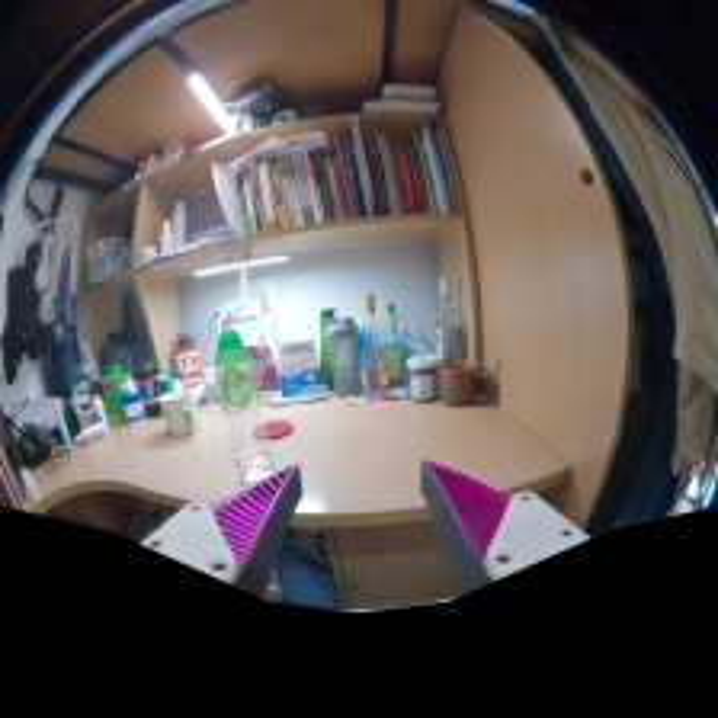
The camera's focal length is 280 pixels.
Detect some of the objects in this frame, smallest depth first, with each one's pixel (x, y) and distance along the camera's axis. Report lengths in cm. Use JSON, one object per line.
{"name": "clear plastic bottle", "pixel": [238, 395], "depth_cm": 34.5}
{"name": "white cup", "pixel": [181, 415], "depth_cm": 53.3}
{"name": "red round coaster", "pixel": [280, 427], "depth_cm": 58.2}
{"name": "book", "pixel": [434, 168], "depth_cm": 59.8}
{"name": "white cup", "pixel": [149, 254], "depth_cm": 61.1}
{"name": "brown mug", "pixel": [459, 383], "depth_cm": 61.8}
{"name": "white jar", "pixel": [421, 370], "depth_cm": 67.7}
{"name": "glass bottle", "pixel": [450, 328], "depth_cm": 72.6}
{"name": "gray shaker bottle", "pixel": [341, 334], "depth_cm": 74.3}
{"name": "green bottle", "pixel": [392, 347], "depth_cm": 78.8}

